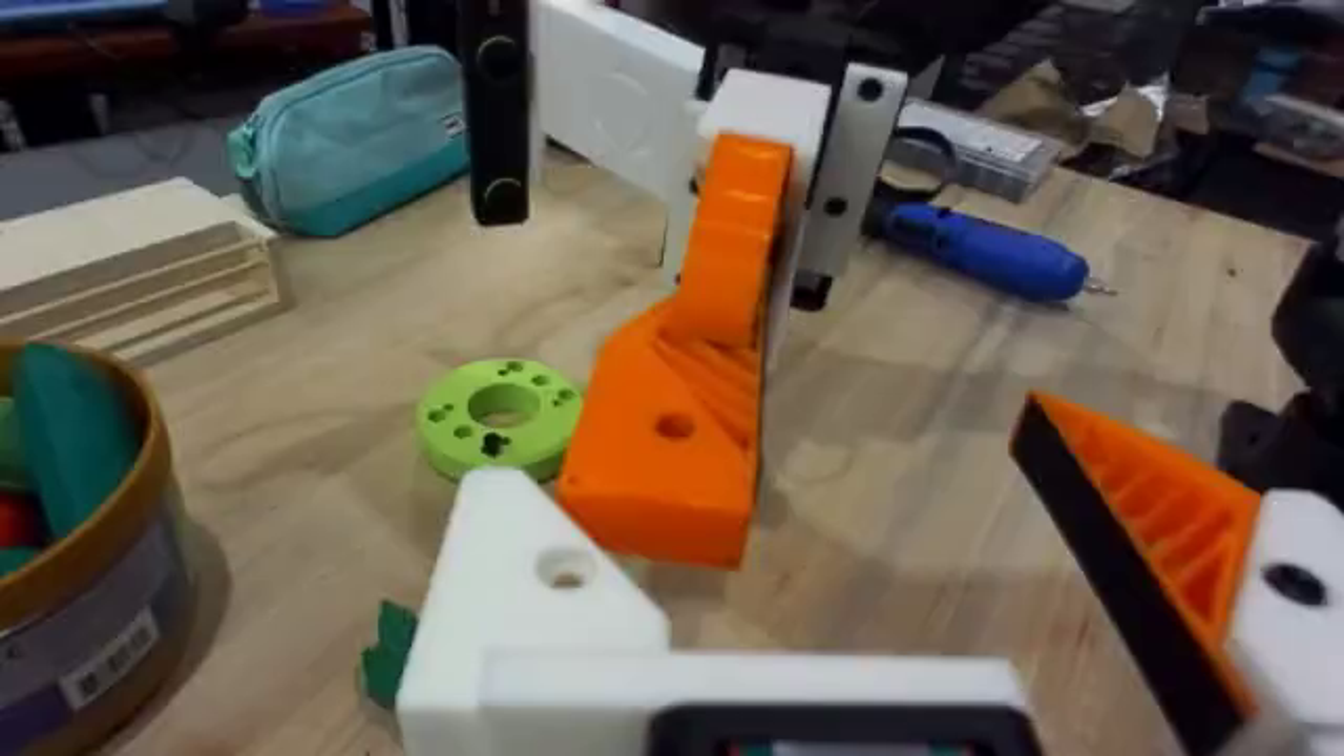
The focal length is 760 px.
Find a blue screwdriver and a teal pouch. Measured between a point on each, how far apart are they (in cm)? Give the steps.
Blue screwdriver: pixel (988, 242), depth ≈ 59.2 cm
Teal pouch: pixel (347, 131), depth ≈ 56.4 cm
Gap in the image plane ≈ 49.0 cm
Depth gap = 59.2 − 56.4 = 2.8 cm
Total distance = √(gap in the image plane² + depth gap²) = √(49.0² + 2.8²) = 49.1 cm
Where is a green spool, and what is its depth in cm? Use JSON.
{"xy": [500, 412], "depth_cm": 42.6}
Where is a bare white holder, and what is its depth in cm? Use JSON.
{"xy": [528, 599], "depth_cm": 10.6}
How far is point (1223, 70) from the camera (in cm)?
149.1
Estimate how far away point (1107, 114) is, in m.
1.44
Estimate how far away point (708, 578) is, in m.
0.35
